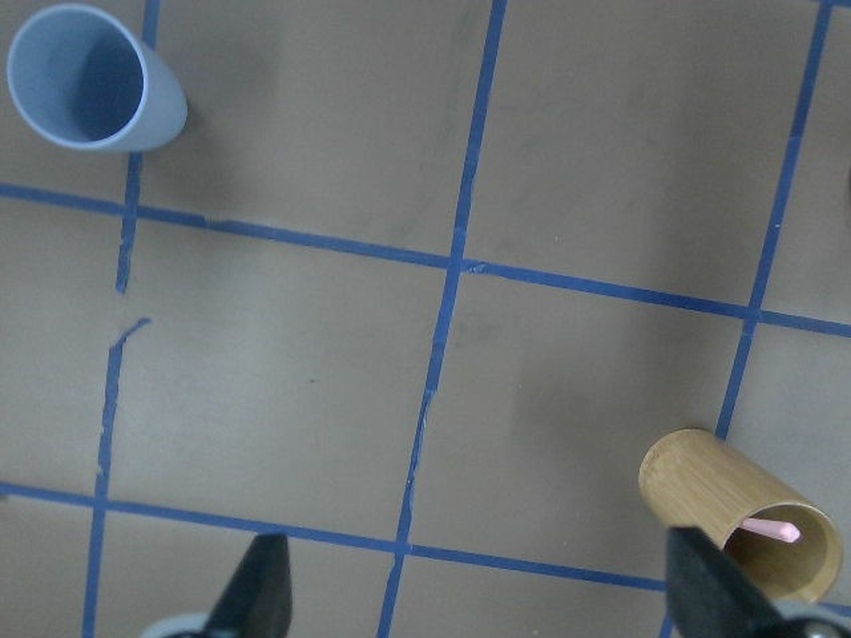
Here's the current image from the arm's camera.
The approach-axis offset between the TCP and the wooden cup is 9.7 inches.
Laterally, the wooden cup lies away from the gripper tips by 6.6 inches to the right.
